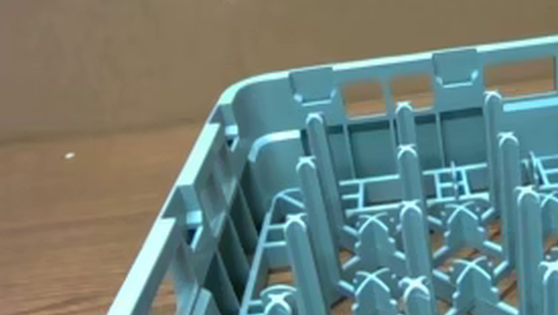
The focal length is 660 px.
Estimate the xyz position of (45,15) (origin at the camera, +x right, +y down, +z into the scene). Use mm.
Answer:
(-203, -128, 632)

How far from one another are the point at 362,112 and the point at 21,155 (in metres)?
0.36

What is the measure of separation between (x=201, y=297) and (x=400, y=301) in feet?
0.35

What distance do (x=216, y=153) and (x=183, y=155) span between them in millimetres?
231

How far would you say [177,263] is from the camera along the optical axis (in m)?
0.32

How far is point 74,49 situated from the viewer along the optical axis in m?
0.65

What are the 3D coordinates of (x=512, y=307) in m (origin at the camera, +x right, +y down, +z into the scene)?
(0.117, 0.076, 0.321)

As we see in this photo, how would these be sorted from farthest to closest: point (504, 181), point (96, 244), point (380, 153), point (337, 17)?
1. point (337, 17)
2. point (96, 244)
3. point (380, 153)
4. point (504, 181)

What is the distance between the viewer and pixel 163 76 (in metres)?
0.64

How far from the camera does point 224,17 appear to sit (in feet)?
1.98

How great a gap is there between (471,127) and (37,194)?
0.37m

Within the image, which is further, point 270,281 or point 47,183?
point 47,183

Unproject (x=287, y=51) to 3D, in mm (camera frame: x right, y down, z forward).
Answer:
(9, -97, 612)

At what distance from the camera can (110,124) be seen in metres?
0.68

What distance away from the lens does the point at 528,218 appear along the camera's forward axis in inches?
11.08

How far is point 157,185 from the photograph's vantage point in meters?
0.57

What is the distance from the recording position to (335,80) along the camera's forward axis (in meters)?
0.43

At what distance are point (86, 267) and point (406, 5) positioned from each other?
1.079 feet

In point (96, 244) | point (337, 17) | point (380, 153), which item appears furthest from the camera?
point (337, 17)

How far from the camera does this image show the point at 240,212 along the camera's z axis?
416 millimetres

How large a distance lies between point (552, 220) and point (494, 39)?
24.2 centimetres

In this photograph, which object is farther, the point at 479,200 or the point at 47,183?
the point at 47,183

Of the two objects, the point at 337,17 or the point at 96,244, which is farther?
the point at 337,17
